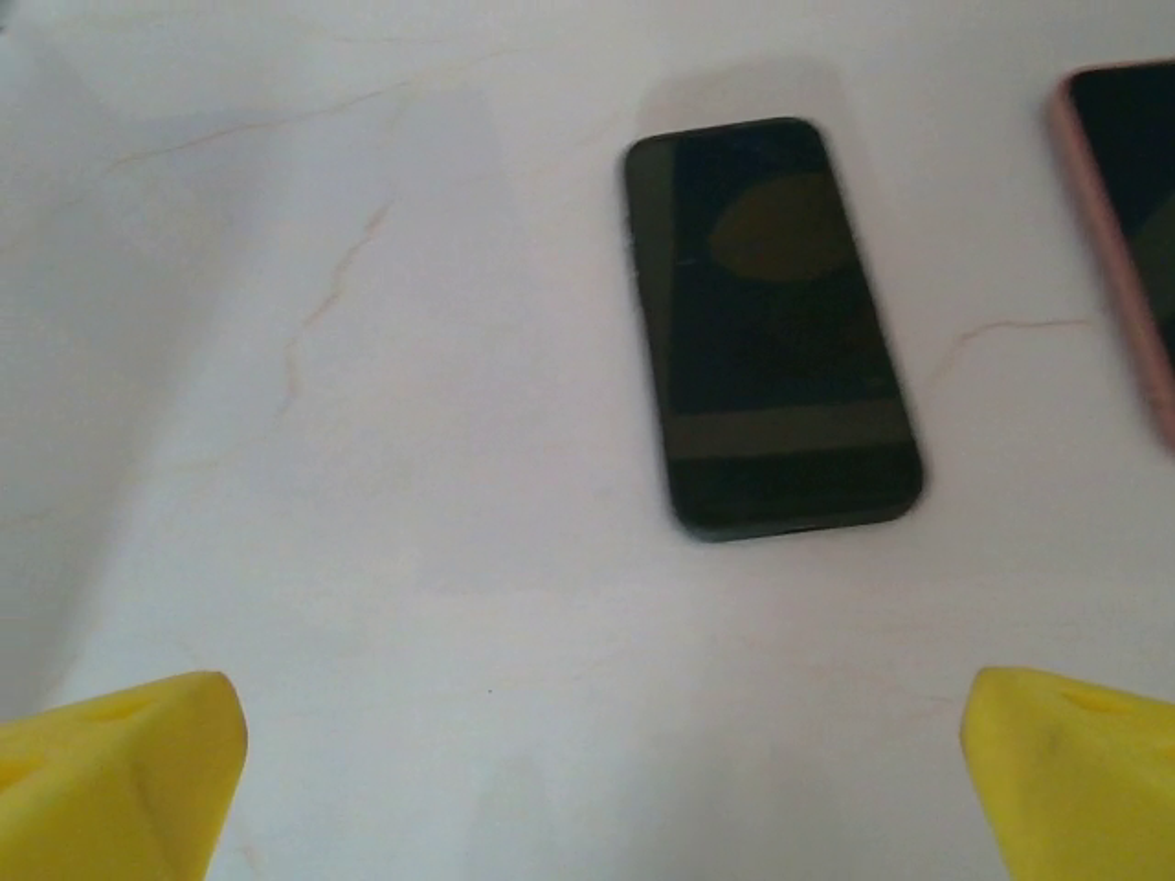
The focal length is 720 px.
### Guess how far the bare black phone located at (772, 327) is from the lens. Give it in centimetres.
That's 22.6 centimetres.

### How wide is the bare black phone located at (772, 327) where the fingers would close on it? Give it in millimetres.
Best guess: 72 millimetres.

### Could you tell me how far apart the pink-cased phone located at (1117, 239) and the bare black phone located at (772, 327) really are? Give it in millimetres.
112 millimetres

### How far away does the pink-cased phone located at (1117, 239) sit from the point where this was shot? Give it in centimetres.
Estimated at 22.4 centimetres.

